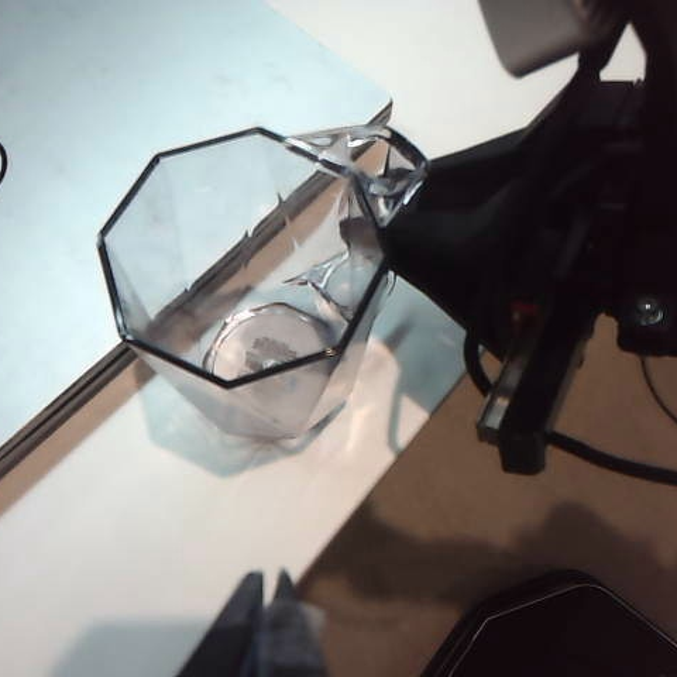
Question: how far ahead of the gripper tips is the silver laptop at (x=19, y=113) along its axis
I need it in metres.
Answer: Roughly 0.241 m ahead of the tips.

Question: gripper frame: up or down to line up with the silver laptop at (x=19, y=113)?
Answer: Go up.

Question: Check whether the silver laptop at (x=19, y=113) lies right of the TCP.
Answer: No

